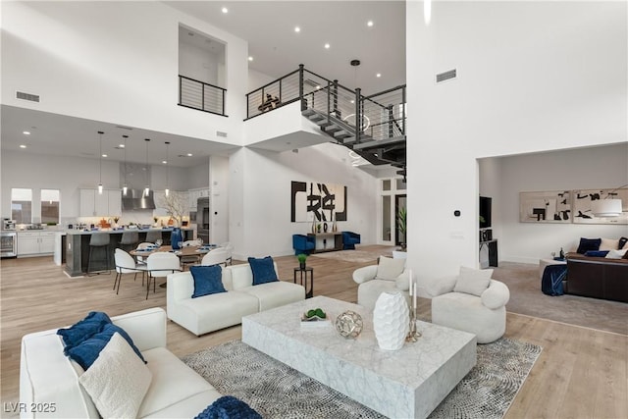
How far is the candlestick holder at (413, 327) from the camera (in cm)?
269.9
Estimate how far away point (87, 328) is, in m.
1.939
